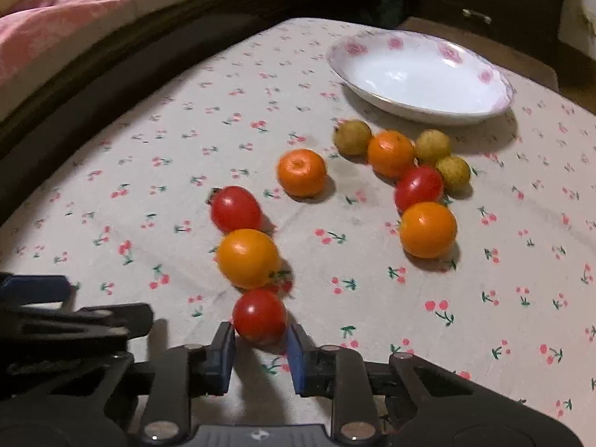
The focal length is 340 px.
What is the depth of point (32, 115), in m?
0.265
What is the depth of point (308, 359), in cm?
10.4
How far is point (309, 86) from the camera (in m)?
0.304
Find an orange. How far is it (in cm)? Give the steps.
Pixel: (248, 258)
Endpoints: (225, 235), (271, 281)
Size in pixels = sqrt((271 - 225)**2 + (281 - 235)**2) = 65 px
True size ~ 3.6 cm
Depth = focal length * true size / size in pixels = 340 * 3.6 / 65 = 18.8 cm
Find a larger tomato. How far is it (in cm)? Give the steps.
Pixel: (236, 208)
Endpoints: (209, 212), (260, 206)
Size in pixels = sqrt((260 - 209)**2 + (212 - 206)**2) = 51 px
True size ~ 3.2 cm
Depth = focal length * true size / size in pixels = 340 * 3.2 / 51 = 21.3 cm
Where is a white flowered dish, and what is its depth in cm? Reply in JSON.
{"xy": [420, 76], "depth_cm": 28.8}
